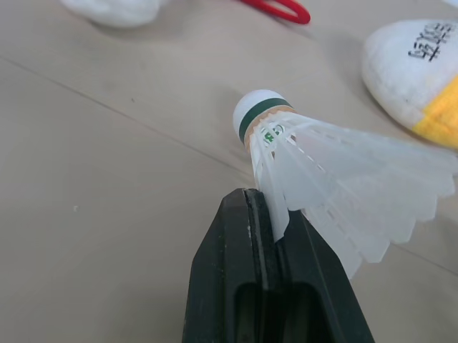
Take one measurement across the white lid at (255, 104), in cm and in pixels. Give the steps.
Actual size ≈ 2.2 cm
Edges: (233, 122), (272, 91)
Size in the image = sqrt((272 - 233)^2 + (122 - 91)^2) = 50 px
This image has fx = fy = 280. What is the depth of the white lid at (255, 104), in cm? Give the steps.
Distance = focal length * actual size / size in the image = 280 * 2.2 / 50 = 12.3 cm
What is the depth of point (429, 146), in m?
0.161
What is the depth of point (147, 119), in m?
0.120
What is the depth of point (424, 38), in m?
0.139
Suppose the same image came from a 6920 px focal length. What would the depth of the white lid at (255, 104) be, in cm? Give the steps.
Distance = focal length * actual size / size in the image = 6920 * 2.2 / 50 = 304.5 cm
